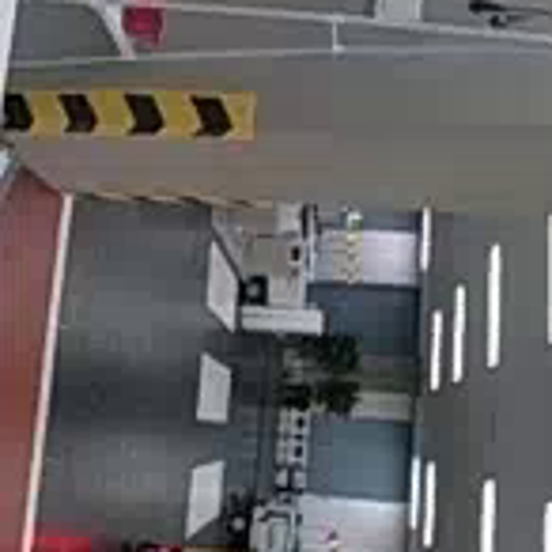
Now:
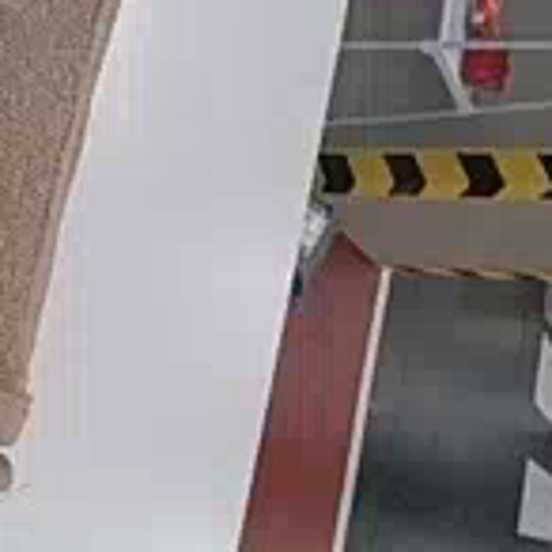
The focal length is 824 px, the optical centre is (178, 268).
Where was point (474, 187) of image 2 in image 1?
[138, 125]
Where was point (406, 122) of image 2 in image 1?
[77, 66]
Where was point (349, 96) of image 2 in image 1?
[27, 41]
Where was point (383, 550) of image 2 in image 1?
[79, 450]
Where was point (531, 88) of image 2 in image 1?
[181, 40]
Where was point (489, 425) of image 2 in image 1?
[169, 328]
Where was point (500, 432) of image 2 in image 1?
[178, 333]
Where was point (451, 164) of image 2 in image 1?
[119, 104]
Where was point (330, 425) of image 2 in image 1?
[24, 345]
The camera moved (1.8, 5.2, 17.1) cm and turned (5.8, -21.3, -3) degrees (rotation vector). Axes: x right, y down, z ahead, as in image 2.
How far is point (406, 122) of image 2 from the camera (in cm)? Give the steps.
In image 1: (77, 66)
Lens distortion: small
Corrected for the turn = (77, 66) rotated by (-5.8, 21.3, 3) degrees = (396, 152)
Parallax in y = 152 - 122 = 30 px
Pixels from centre = 152 - 268 = -116 px
Depth = (focal length * move down - pixels from centre * move ahead) / parallax = (824 * 5.2 - (-116) * 17.1) / 30 = (4284.8 - (-1983.6)) / 30 = 6268.4 / 30 = 208.9 cm
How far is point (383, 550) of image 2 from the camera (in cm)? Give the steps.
In image 1: (79, 450)
Lens distortion: small
Corrected for the turn = (79, 450) rotated by (-5.8, 21.3, 3) degrees = (380, 549)
Parallax in x = 380 - 383 = -3 px, too small to triangulate
Depth by eye: about 334.8 cm
